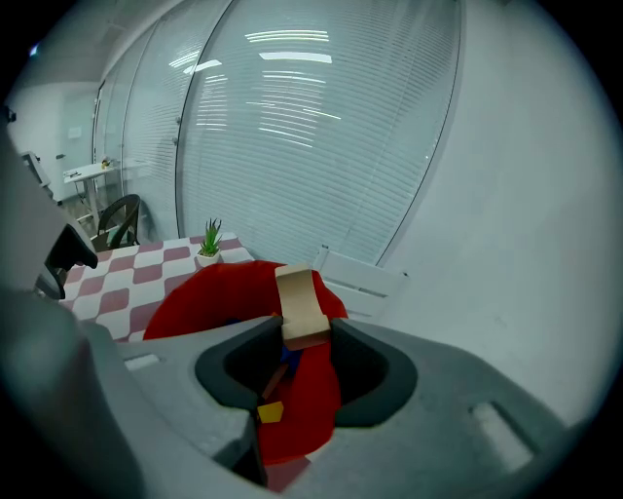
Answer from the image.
Tell me how far into the scene the bucket located at (209, 292) sits, measured from the camera. In cm, please. -> 14.1
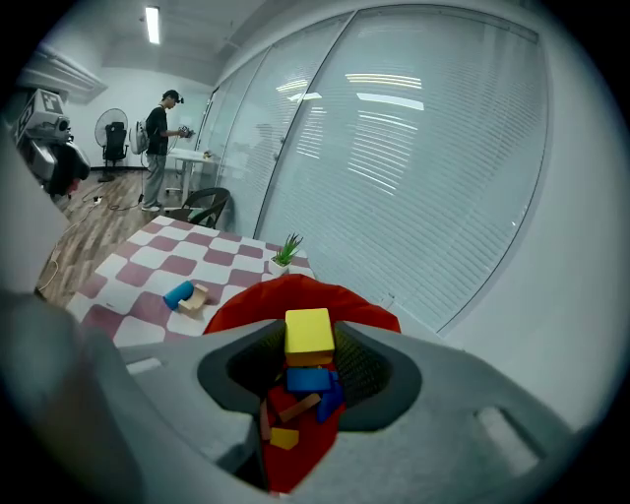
Tell me how far into the scene the yellow block located at (307, 332) sits, measured from the camera. In cm, please. -> 10.4
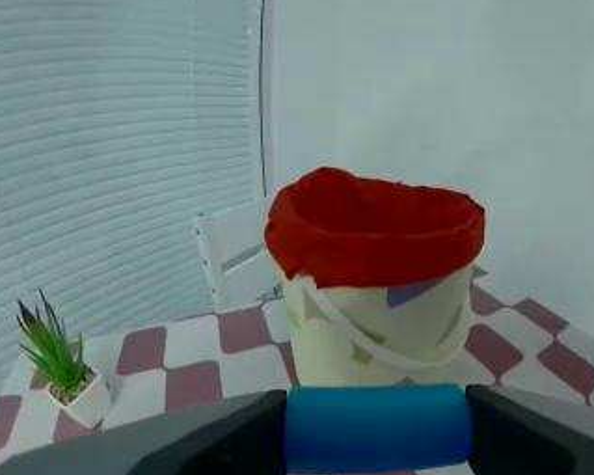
Tell me how far into the scene the blue block located at (378, 429) sits, measured from the camera. In cm, please. -> 7.4
